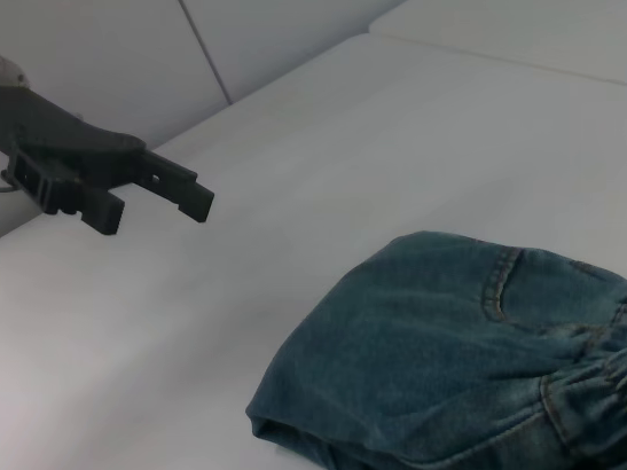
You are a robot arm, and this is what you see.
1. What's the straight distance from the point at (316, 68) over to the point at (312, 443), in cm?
About 58.6 cm.
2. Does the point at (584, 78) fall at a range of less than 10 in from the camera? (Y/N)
N
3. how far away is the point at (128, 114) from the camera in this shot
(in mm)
That's 828 mm.
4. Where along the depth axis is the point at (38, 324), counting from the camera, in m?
Its depth is about 0.609 m.
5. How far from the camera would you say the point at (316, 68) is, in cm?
It's 86.7 cm away.
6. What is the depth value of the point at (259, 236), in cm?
58.5 cm or so.
